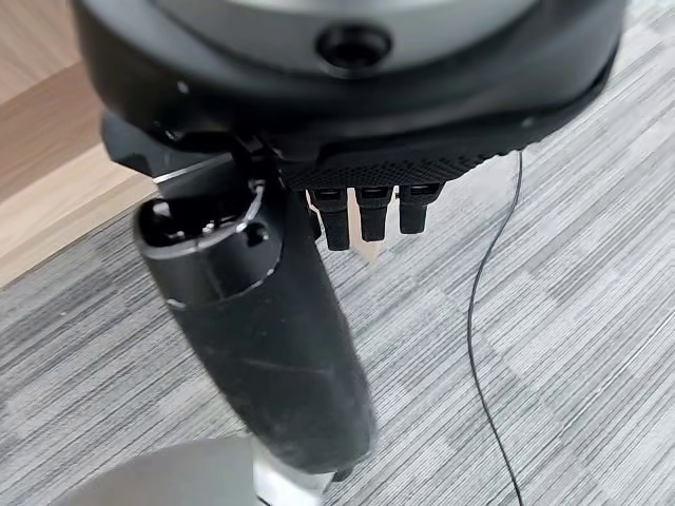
[request] Depth to the point at column 663, row 193, please. No need to be exact.
[reply] 624mm
[request] Quick one: depth of the point at column 461, row 76? No need to be exact.
[reply] 47mm
[request] the depth at the point at column 286, row 488? No need to be exact.
[reply] 162mm
[request] Compute the depth of the point at column 114, row 479 in camera coordinates. No need to be exact.
[reply] 184mm
[request] The point at column 247, row 381 — depth? No need to be exact.
[reply] 79mm
[request] Calculate the distance from the point at column 636, row 32 to the point at column 663, row 193. No need to be exact.
[reply] 425mm
[request] How far is the point at column 405, row 168 from where the picture was taken? No need to be exact.
[reply] 70mm
